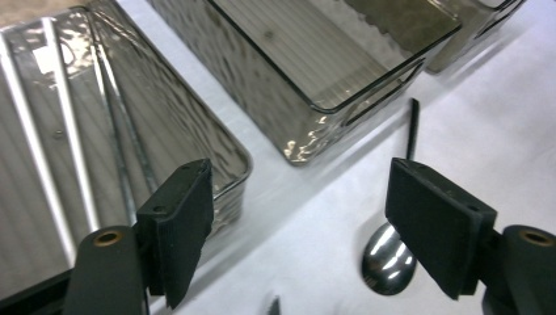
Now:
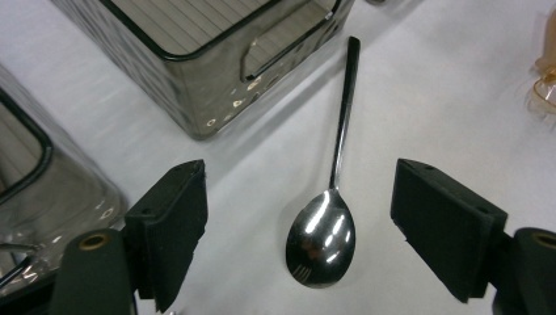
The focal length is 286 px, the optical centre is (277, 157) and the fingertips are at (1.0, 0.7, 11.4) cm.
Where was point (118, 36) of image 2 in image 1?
[266, 87]
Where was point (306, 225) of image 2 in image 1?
[377, 244]
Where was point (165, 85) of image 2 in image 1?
[295, 126]
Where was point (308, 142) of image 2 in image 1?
[378, 178]
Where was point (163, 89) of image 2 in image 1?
[287, 127]
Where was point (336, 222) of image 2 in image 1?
[399, 247]
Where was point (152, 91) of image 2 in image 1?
[269, 125]
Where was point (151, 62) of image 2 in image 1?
[292, 109]
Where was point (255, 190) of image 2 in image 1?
[336, 211]
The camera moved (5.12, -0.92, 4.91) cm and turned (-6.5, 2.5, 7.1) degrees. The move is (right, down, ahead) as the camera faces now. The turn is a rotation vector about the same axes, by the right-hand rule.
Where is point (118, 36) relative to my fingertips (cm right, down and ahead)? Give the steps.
Same point in image 1: (266, 87)
Lens distortion: small
Without the rotation = (266, 87) rotated by (6.5, -2.5, -7.1) degrees = (242, 54)
Disparity in x = 242 - 118 = 124 px
Pixels from centre = 242 - 277 = -35 px
Depth = (focal length · move right - pixels from centre · move ahead) / disparity = (286 · 5.12 - (-35) · 4.91) / 124 = (1464.32 - (-171.85)) / 124 = 1636.17 / 124 = 13.2 cm
Right of the camera = (x - centre x) · depth / focal length = (118 - 277) · 13.2 / 286 = -7.3 cm
Down from the camera = (y - centre y) · depth / focal length = (36 - 157) · 13.2 / 286 = -5.6 cm
Offset = (right, down, depth) - fingertips = (-7.3, -5.6, 13.2) - (1.0, 0.7, 11.4) = (-8.3, -6.3, 1.8) cm
Between the fingers? no
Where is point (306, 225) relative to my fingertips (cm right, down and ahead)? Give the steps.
Same point in image 1: (377, 244)
Lens distortion: small
Without the rotation = (377, 244) rotated by (6.5, -2.5, -7.1) degrees = (369, 197)
Disparity in x = 369 - 306 = 63 px
Pixels from centre = 369 - 277 = 92 px
Depth = (focal length · move right - pixels from centre · move ahead) / disparity = (286 · 5.12 - 92 · 4.91) / 63 = (1464.32 - 451.72) / 63 = 1012.6 / 63 = 16.1 cm
Right of the camera = (x - centre x) · depth / focal length = (306 - 277) · 16.1 / 286 = 1.6 cm
Down from the camera = (y - centre y) · depth / focal length = (225 - 157) · 16.1 / 286 = 3.8 cm
Offset = (right, down, depth) - fingertips = (1.6, 3.8, 16.1) - (1.0, 0.7, 11.4) = (0.6, 3.1, 4.7) cm
Between the fingers? no
